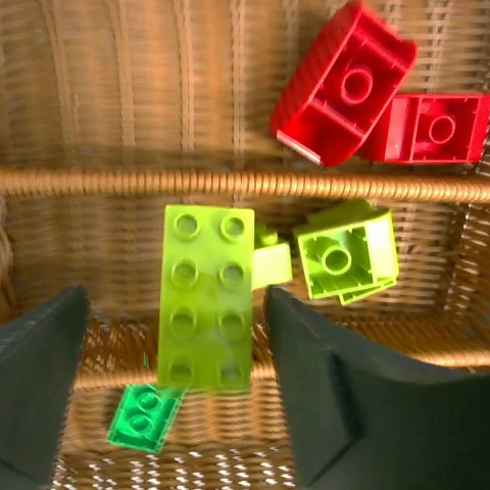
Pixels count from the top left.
Relative to my fingers, the yellow-green brick seen at x=207, y=296 is on my right.
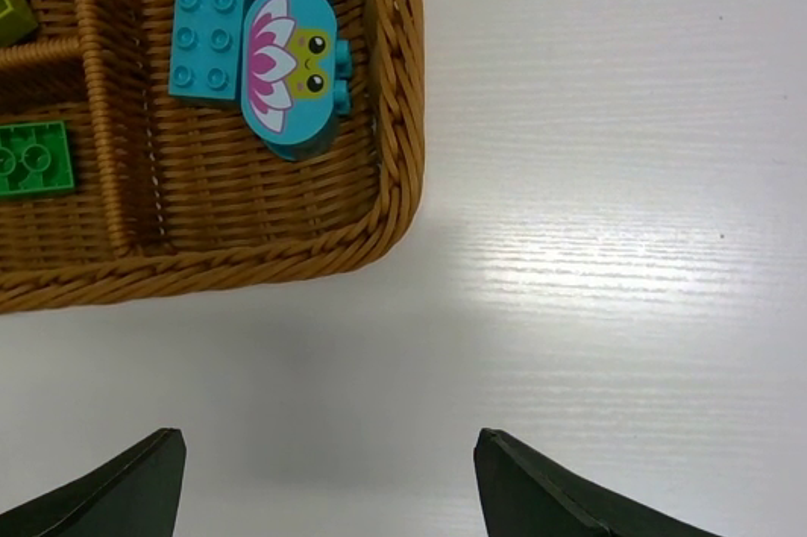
Relative to my fingers, the green brick is on my left.
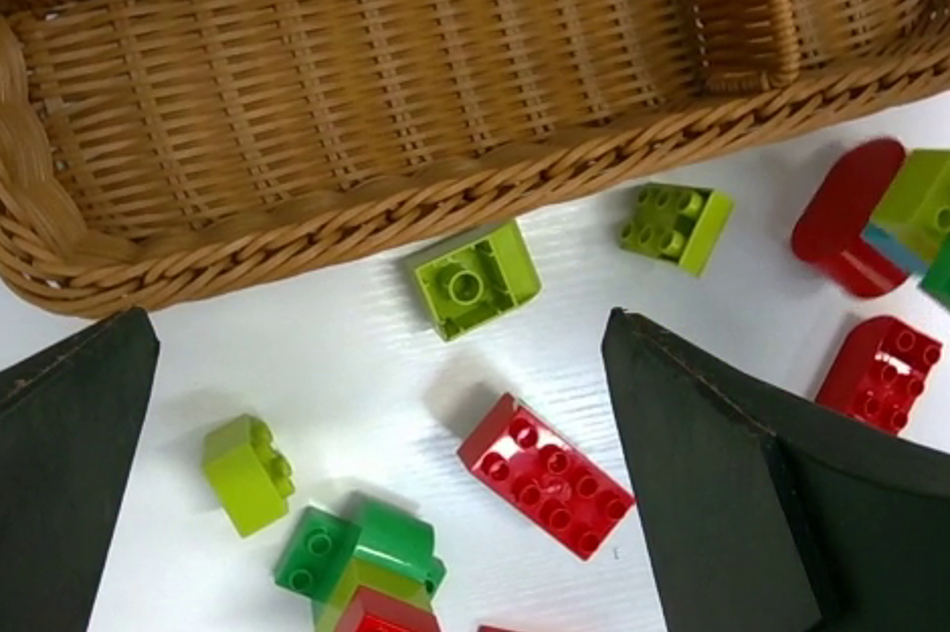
Relative to my fingers, the red brick is on my right.
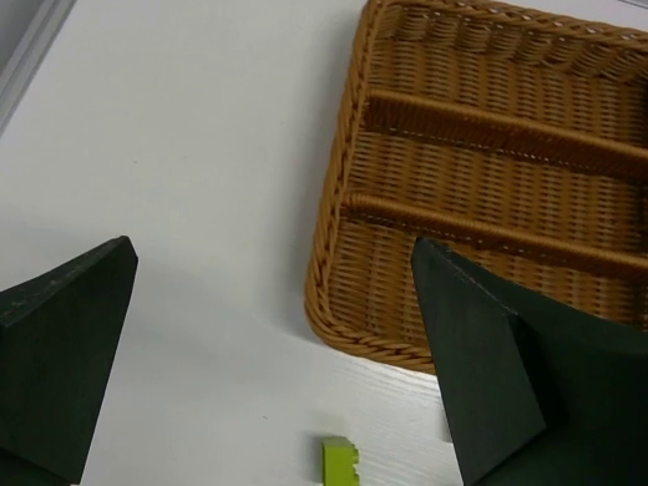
Relative to my fingers, the yellow-green brick is on my right.
